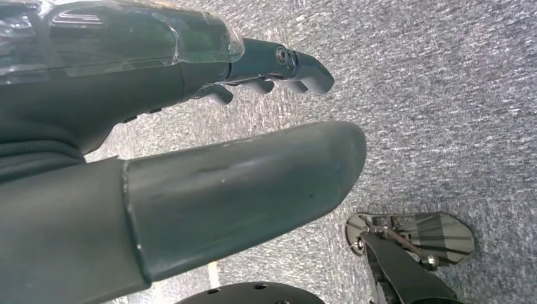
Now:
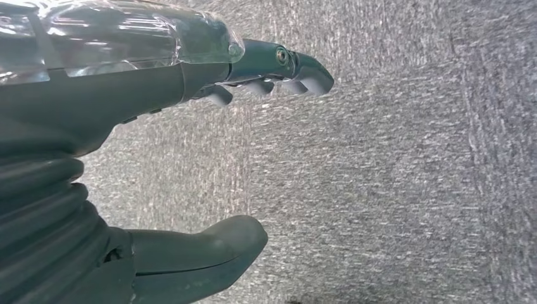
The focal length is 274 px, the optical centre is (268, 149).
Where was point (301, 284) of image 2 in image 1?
[365, 194]
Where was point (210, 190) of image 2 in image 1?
[258, 122]
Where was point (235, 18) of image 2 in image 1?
out of view
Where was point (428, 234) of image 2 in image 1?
[514, 112]
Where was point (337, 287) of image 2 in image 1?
[406, 190]
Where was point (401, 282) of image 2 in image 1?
[482, 171]
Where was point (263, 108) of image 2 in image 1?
[297, 23]
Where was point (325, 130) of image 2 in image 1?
[370, 25]
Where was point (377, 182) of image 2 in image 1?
[440, 67]
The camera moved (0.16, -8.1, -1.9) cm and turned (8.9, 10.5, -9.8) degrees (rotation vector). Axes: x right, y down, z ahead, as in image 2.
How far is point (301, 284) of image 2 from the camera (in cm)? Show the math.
In image 1: (365, 194)
Lens distortion: small
Corrected for the turn = (365, 194) rotated by (-8.9, -10.5, 9.8) degrees = (302, 248)
Parallax in y = 248 − 284 = -36 px
Pixels from centre = 248 − 149 = 99 px
Depth = (focal length × move down − pixels from centre × move ahead) / parallax = (274 × (-8.1) − 99 × (-1.9)) / (-36) = (-2219.4 − (-188.1)) / (-36) = -2031.3 / (-36) = 56.4 cm
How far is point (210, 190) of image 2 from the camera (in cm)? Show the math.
In image 1: (258, 122)
Lens distortion: small
Corrected for the turn = (258, 122) rotated by (-8.9, -10.5, 9.8) degrees = (208, 159)
Parallax in y = 159 − 190 = -31 px
Pixels from centre = 159 − 149 = 10 px
Depth = (focal length × move down − pixels from centre × move ahead) / parallax = (274 × (-8.1) − 10 × (-1.9)) / (-31) = (-2219.4 − (-19)) / (-31) = -2200.4 / (-31) = 71.0 cm
